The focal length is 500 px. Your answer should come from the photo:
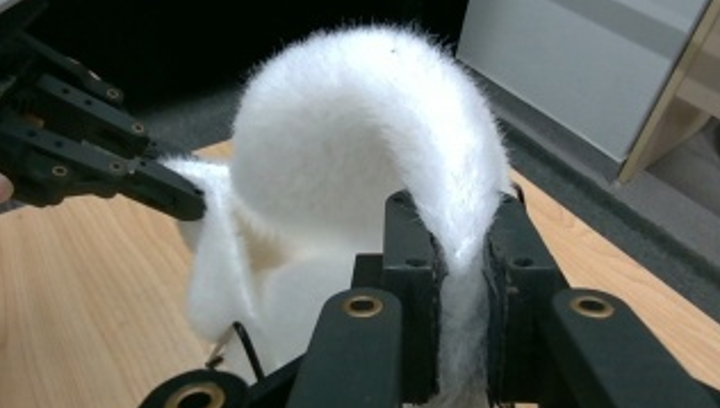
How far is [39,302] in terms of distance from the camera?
0.40 m

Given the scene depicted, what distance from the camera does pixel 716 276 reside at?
47.67 inches

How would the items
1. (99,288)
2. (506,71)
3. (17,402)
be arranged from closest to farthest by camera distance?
(17,402)
(99,288)
(506,71)

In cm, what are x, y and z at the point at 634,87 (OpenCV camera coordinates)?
(76.2, -32.3, 129.9)

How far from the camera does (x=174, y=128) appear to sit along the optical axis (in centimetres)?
160.0

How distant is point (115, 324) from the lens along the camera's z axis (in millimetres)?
389

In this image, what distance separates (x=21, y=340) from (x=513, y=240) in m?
0.41

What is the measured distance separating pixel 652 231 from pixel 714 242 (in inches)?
6.57

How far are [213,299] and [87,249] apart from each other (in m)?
0.26

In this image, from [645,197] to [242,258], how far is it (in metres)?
1.50

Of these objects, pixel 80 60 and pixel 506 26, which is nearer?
pixel 80 60

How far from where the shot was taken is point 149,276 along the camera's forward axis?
0.42m

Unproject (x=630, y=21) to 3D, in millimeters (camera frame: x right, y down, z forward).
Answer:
(715, -483, 1235)

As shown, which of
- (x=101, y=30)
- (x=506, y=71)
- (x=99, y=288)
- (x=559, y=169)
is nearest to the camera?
(x=99, y=288)

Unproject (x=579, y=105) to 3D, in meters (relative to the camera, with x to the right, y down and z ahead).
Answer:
(0.682, -0.304, 1.469)

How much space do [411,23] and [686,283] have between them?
1069 mm

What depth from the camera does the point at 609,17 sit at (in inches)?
50.22

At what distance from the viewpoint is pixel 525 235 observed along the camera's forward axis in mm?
87

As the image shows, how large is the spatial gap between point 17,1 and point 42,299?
0.29 metres

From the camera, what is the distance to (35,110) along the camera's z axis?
9.55 inches

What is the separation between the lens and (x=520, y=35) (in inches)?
60.91

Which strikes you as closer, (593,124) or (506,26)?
(593,124)

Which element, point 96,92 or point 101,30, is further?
point 101,30
